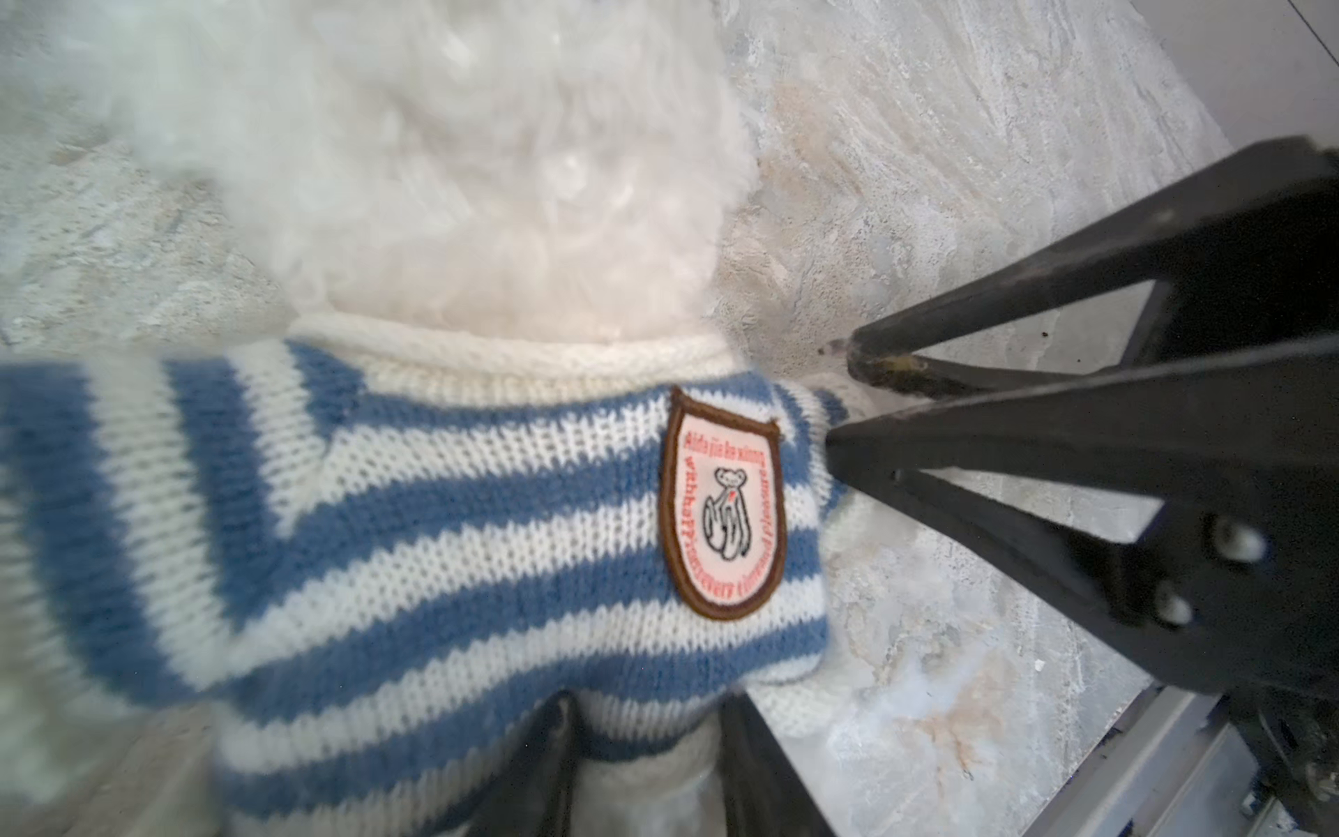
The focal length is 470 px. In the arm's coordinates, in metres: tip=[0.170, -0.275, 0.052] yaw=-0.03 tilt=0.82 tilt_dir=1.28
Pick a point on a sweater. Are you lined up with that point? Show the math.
Sweater: pixel (434, 507)
Going straight down, the gripper lands at: (641, 717)
Offset right in the picture ≈ -0.039 m
Offset up in the picture ≈ 0.032 m
Picture right, in the arm's axes = (cos(yaw), sin(yaw)) = (cos(-0.03), sin(-0.03)) = (1.000, -0.030)
Picture up, in the arm's axes = (-sin(yaw), cos(yaw)) = (0.030, 1.000)
Move = offset right × picture right + offset up × picture up = -0.039 × (1.000, -0.030) + 0.032 × (0.030, 1.000) = (-0.038, 0.033) m
New position = tip + move = (0.170, -0.275) + (-0.038, 0.033) = (0.132, -0.242) m
Distance to move = √((-0.038)² + 0.033²) = 0.050 m
Lined up (within 0.02 m)? 0.050 ≥ 0.02, so no
